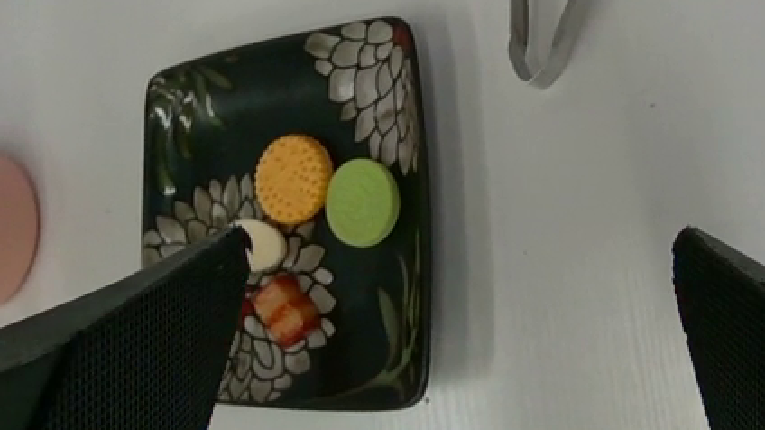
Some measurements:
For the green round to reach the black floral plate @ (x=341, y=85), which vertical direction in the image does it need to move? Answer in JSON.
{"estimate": "up"}
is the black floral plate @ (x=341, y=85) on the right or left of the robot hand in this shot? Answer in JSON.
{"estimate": "left"}
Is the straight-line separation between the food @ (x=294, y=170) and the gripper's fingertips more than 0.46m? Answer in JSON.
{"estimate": false}
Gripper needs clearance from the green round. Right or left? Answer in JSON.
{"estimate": "right"}
